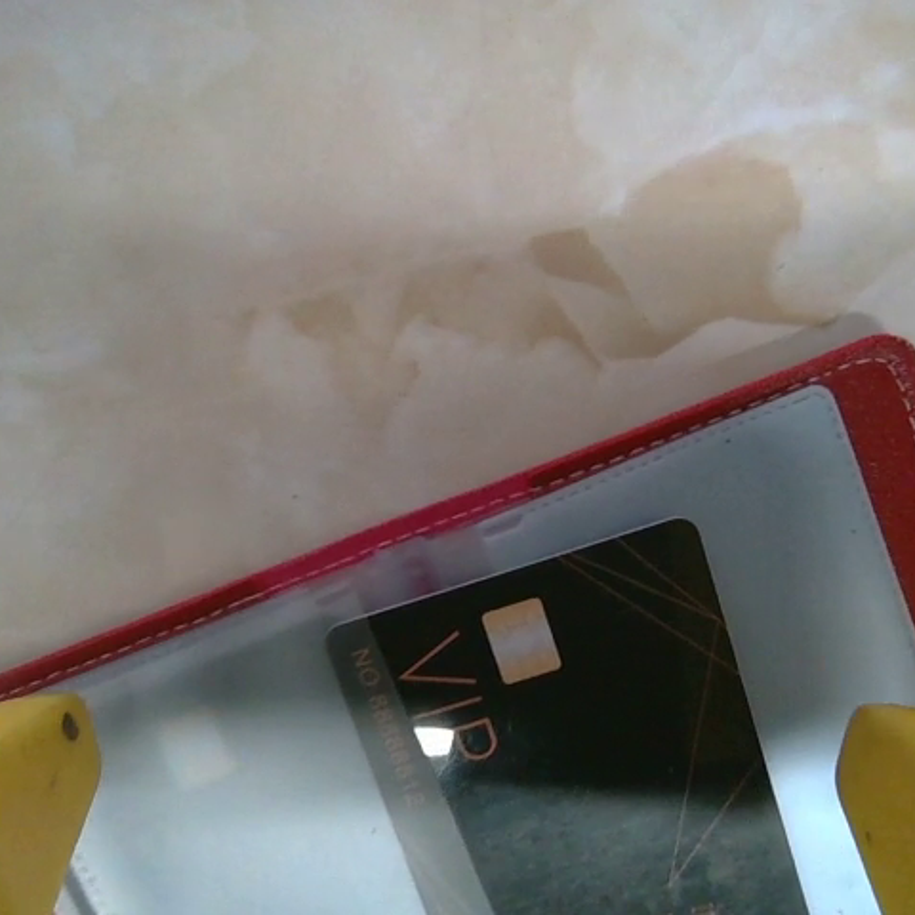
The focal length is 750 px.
The horizontal and vertical correction to target the red card holder at (x=898, y=500) is 2.5 inches right and 0.8 inches up.
The side of the gripper that the black VIP card at (x=599, y=736) is on is the right.
Depth-wise, along the approach, the black VIP card at (x=599, y=736) lies in front of the fingers by 0.4 inches.
